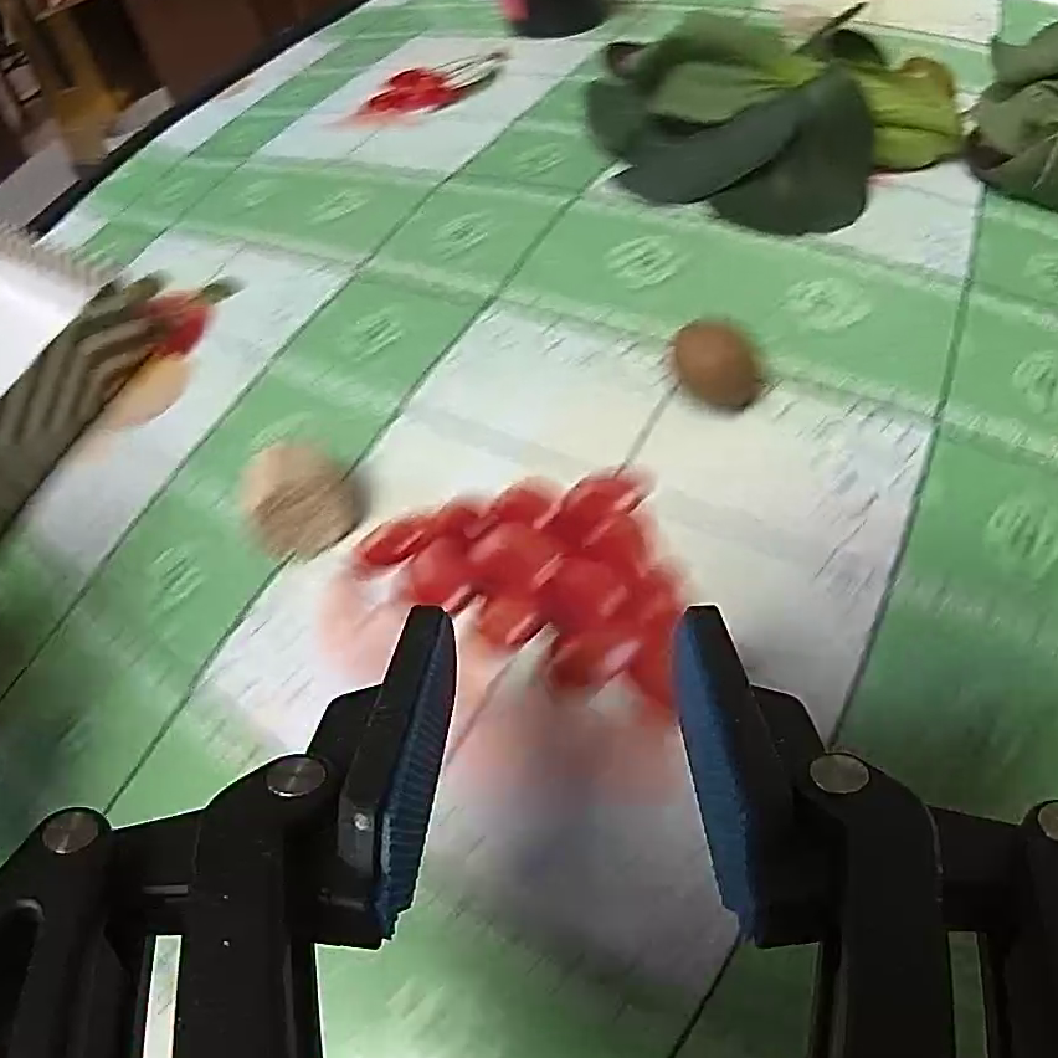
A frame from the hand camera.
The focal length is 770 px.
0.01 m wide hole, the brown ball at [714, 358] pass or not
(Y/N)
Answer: N.
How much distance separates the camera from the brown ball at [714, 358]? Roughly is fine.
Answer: 18 cm.
